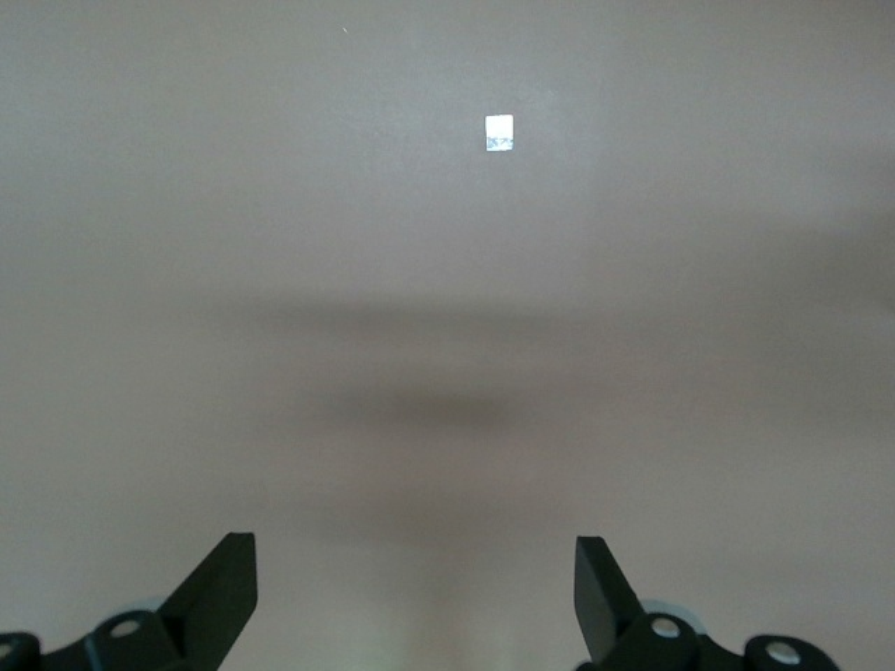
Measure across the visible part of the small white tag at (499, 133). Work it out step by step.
Actual size ≈ 3.1 cm
Edge pixels: (499, 115), (499, 151)
Apparent size = 151 - 115 = 36 px
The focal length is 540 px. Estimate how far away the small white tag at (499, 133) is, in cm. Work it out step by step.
Depth = focal length * actual size / apparent size = 540 * 3.1 / 36 = 46.5 cm
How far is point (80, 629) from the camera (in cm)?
61.7
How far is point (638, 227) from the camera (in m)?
0.511
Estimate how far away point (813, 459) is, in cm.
57.0
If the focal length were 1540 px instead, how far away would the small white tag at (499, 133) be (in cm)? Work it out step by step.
Depth = focal length * actual size / apparent size = 1540 * 3.1 / 36 = 132.6 cm
